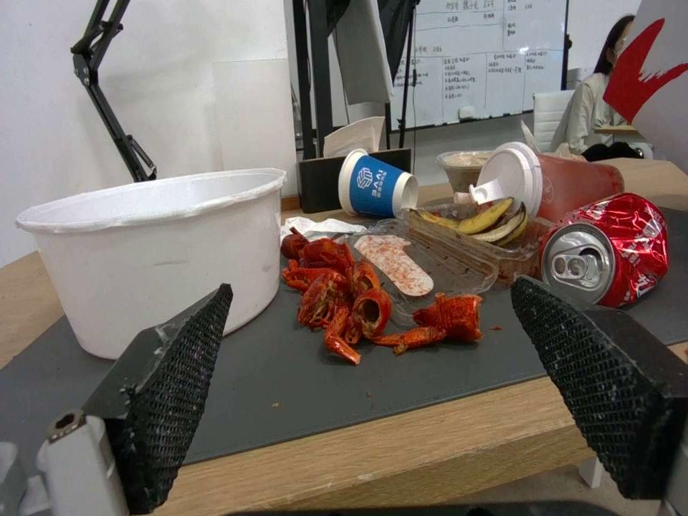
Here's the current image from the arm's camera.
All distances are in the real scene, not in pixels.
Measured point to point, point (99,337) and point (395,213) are 42 centimeters apart.
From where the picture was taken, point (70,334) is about 33 centimeters away.
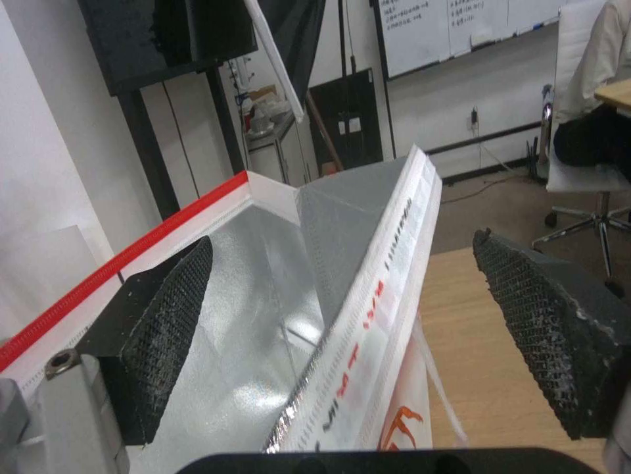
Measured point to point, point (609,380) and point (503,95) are 301 centimeters apart.
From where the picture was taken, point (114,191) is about 79 centimeters away.
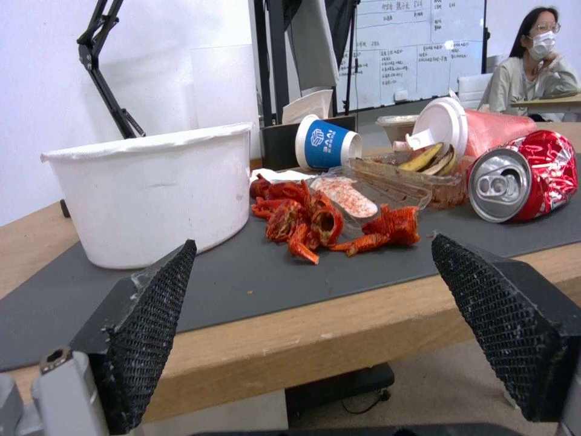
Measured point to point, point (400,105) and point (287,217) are 298 centimeters apart.
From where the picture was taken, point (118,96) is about 73 centimeters away.
